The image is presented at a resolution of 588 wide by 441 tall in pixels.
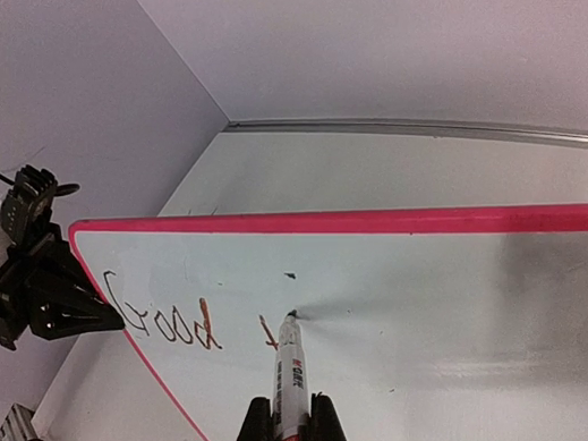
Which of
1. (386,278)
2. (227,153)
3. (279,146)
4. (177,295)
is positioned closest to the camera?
(386,278)

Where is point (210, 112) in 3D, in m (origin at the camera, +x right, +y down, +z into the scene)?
(-0.180, -0.231, 0.805)

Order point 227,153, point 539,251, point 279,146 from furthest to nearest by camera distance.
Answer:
point 227,153
point 279,146
point 539,251

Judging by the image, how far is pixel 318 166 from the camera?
59.1 centimetres

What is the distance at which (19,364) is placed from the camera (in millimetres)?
564

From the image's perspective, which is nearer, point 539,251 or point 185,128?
point 539,251

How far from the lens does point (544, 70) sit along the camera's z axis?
0.375 metres

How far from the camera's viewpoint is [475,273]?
0.106 m

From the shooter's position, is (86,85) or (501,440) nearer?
(501,440)

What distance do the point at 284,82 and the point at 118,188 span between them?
1.192ft

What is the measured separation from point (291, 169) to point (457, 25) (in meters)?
0.331

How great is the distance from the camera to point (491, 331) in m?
0.113

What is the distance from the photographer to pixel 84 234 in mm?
227

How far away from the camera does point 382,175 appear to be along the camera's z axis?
514mm

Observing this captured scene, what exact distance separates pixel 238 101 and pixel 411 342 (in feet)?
2.323

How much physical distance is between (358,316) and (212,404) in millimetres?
183

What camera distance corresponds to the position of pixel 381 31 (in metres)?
0.461

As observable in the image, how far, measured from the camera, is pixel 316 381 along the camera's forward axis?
17.7 centimetres

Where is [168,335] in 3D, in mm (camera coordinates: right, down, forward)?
(-81, 74, 237)

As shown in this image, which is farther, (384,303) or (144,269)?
(144,269)

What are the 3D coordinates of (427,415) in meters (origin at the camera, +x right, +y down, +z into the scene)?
(0.059, 0.086, 0.152)

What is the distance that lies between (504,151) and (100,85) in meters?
0.657

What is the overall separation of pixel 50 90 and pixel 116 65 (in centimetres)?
13.4
